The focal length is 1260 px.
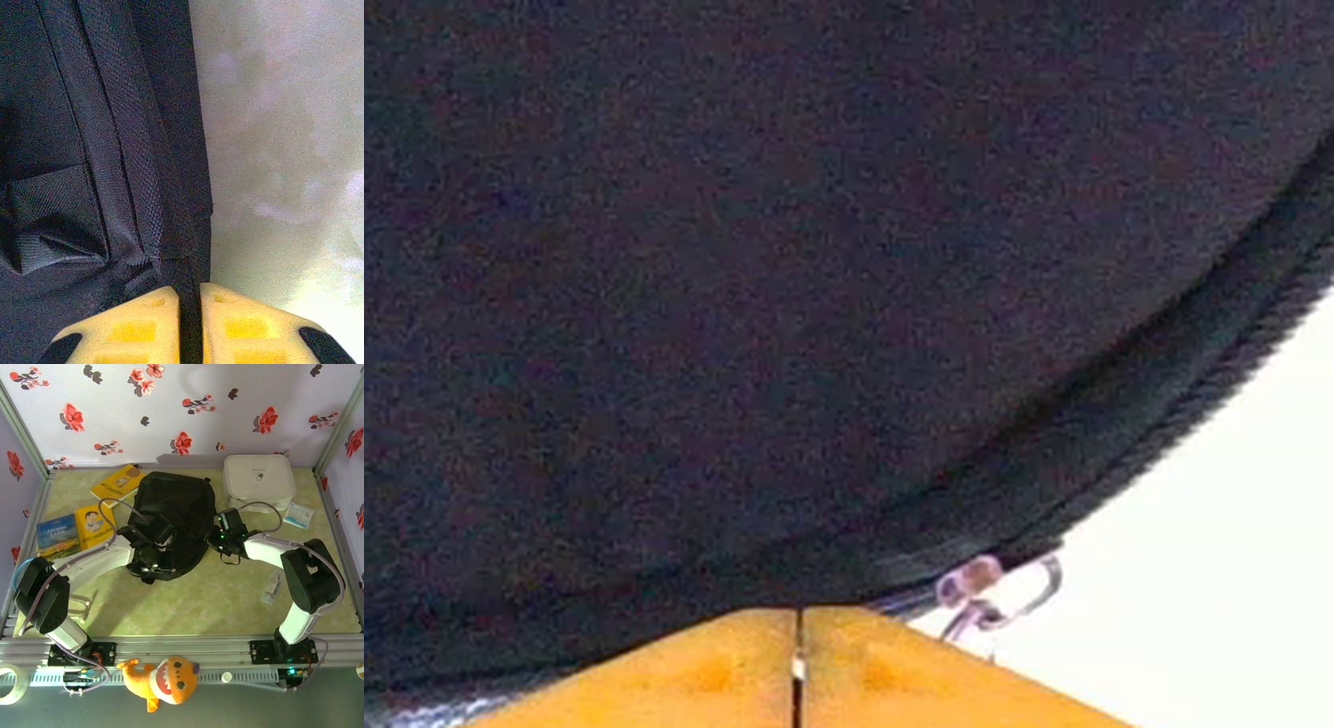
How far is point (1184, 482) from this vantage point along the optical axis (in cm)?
20.6

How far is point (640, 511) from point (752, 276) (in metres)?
0.039

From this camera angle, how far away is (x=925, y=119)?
0.591 feet

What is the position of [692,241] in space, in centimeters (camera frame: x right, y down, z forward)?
(-2.2, -1.7, 17.6)

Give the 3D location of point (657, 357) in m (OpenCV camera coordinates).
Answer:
(-0.028, -0.001, 0.181)

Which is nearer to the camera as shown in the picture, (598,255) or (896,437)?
(598,255)

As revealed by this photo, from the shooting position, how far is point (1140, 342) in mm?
205

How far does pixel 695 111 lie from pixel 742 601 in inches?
2.87

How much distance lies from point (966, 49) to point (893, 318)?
42 millimetres

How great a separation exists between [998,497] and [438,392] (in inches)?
3.39

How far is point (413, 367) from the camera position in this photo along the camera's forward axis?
0.169m

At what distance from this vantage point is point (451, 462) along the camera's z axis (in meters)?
0.175

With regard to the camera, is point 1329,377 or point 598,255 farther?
point 1329,377

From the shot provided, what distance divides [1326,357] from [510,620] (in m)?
0.132

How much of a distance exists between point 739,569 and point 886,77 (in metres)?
0.076

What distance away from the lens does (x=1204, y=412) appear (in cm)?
20.4

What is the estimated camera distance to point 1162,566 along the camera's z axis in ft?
0.689

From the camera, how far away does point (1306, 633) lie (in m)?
0.224

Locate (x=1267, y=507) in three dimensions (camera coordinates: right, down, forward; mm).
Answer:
(68, 23, 212)

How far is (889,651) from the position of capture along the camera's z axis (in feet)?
0.279

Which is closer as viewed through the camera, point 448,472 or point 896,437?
point 448,472
